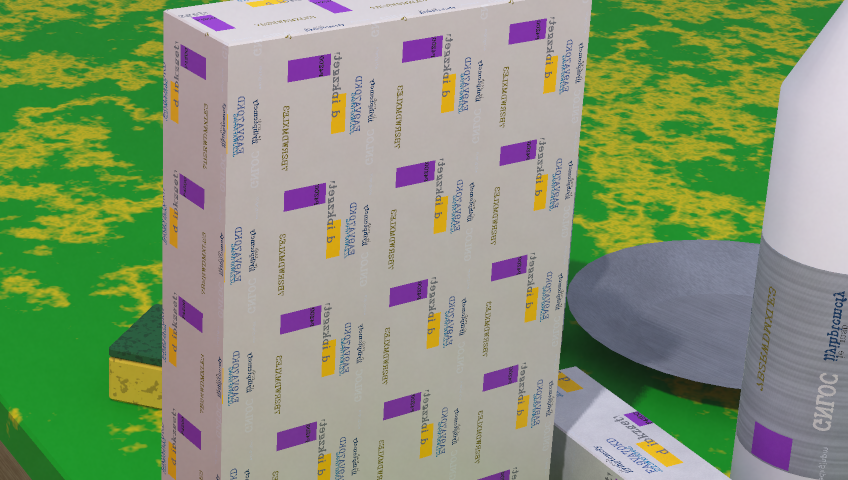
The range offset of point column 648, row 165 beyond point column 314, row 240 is 2.1 feet.
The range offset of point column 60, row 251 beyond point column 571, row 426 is 0.9 feet.
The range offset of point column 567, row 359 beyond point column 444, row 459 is 0.8 feet.
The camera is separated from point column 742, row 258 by 4.5 feet.
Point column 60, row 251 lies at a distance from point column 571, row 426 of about 1.4 feet.
